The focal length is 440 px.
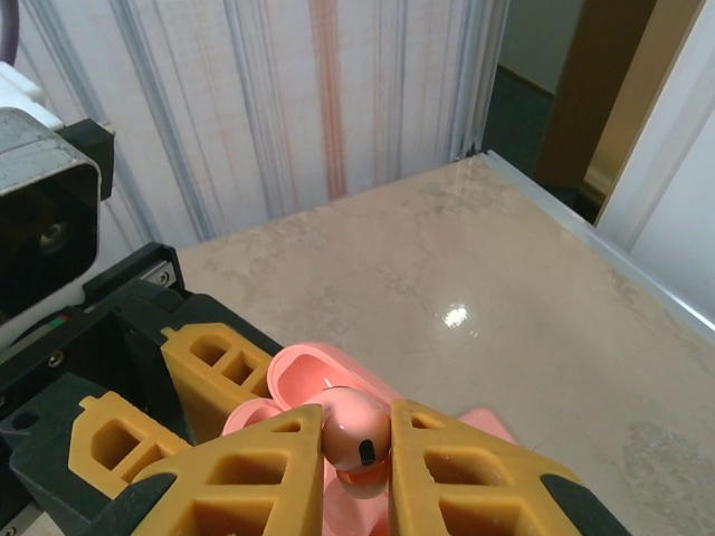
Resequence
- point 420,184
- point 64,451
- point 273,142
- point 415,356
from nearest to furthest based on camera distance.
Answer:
point 64,451 < point 415,356 < point 273,142 < point 420,184

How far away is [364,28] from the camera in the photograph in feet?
1.931

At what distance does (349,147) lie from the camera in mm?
702

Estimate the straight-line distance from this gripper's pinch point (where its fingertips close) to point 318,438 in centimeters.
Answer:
1.9

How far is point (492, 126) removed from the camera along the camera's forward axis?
2.433 metres

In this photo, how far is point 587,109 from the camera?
164.1cm

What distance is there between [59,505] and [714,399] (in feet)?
1.774

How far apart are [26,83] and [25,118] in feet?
0.104

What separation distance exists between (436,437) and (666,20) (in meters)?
0.629

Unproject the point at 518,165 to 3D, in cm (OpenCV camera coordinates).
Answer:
(80.6, -48.9, 215.5)

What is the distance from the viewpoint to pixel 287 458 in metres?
0.070

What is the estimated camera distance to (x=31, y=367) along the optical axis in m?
0.119

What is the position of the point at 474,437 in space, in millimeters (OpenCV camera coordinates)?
(20, 29, 75)

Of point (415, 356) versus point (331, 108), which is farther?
point (331, 108)

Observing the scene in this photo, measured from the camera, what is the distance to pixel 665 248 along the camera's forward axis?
0.602 metres

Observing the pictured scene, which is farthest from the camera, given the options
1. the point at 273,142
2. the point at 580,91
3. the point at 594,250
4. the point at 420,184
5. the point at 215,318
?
the point at 580,91

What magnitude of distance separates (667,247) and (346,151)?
48.1 centimetres

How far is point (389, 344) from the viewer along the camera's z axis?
48.8cm

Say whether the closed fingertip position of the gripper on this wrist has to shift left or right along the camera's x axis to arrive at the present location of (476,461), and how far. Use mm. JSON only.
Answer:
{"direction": "right", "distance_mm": 19}

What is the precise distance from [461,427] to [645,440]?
0.431 meters

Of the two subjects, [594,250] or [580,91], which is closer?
[594,250]

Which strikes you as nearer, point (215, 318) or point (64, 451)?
point (64, 451)

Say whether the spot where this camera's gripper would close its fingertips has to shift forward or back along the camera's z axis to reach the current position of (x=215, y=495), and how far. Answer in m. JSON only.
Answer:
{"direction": "back", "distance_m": 0.035}

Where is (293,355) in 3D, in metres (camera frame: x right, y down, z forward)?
(-0.016, 0.024, 0.117)

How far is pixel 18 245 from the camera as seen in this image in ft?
0.305

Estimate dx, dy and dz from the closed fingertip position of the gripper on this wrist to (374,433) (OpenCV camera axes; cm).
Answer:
(0.3, -0.2, -1.0)

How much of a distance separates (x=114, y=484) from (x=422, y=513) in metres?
0.083
